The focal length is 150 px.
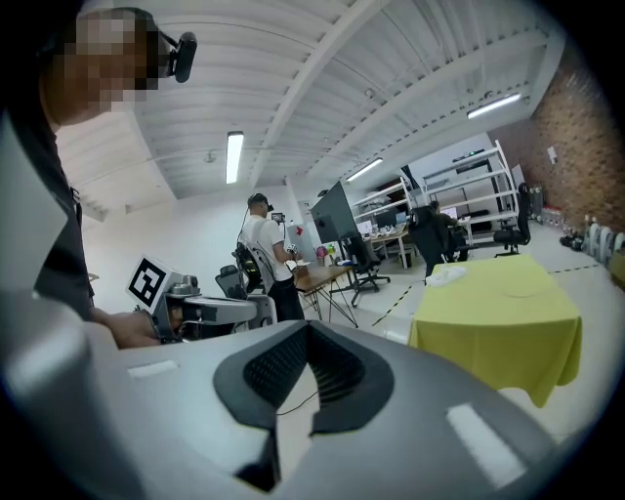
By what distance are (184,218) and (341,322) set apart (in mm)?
3253

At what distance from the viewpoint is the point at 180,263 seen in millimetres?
2152

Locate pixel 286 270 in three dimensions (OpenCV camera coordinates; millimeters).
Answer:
(-223, 206, 1273)

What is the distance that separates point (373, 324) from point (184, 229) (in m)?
3.434

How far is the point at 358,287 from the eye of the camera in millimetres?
2254

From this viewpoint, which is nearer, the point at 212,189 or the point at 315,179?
the point at 212,189

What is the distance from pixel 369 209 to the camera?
15.552 feet

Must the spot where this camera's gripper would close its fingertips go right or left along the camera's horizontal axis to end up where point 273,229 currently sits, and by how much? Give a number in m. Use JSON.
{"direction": "left", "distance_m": 0.313}

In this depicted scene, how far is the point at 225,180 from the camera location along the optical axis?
8.502ft

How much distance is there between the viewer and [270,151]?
2.086 meters

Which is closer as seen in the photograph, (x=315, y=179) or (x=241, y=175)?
(x=241, y=175)

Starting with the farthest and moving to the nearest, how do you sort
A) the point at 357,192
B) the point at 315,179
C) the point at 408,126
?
the point at 357,192 → the point at 315,179 → the point at 408,126

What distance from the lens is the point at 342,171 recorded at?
402.7 cm

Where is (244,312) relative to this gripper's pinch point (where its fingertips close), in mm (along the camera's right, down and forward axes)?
(-90, 42, 85)

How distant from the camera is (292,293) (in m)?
1.260

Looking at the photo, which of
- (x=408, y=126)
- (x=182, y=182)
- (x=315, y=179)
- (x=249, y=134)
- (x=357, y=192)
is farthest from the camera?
(x=357, y=192)

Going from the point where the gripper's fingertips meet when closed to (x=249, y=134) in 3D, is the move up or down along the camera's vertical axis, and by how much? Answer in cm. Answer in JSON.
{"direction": "up", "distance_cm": 170.7}

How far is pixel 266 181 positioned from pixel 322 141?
5.370 ft

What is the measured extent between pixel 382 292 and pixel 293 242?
1.819m

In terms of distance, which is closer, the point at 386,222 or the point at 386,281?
the point at 386,281

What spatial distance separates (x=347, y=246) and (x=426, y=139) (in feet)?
11.082

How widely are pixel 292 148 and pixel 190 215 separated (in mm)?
2340

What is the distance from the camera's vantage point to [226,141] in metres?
1.689

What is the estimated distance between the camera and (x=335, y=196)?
1809 mm

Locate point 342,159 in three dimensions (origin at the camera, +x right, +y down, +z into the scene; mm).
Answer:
(763, -2187, 3337)

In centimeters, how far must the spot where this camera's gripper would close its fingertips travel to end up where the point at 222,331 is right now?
18.0

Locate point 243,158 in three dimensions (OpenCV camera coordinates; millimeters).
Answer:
(-1224, -1581, 2270)
